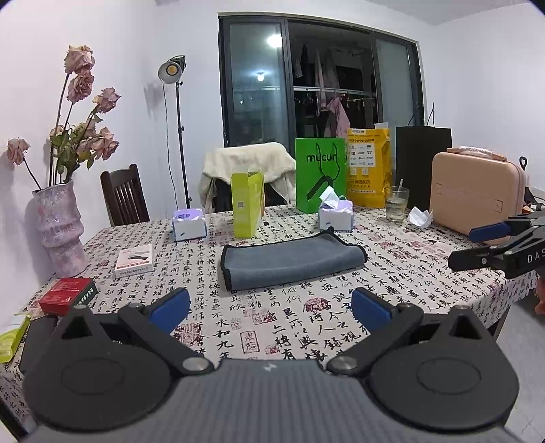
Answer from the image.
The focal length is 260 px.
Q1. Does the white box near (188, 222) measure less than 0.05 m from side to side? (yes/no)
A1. no

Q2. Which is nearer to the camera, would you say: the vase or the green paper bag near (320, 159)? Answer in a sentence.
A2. The vase is nearer.

